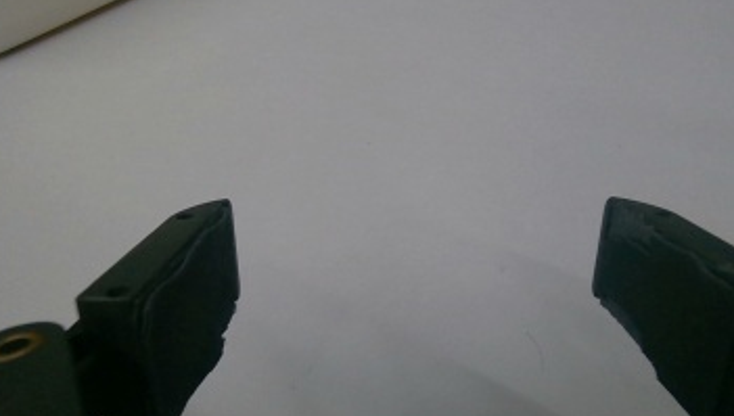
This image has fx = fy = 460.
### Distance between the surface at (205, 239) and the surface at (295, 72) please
Around 19 centimetres.

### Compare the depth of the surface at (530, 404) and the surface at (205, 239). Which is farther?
The surface at (530, 404) sits farther back.

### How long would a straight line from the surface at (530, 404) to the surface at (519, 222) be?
They're about 6 centimetres apart.

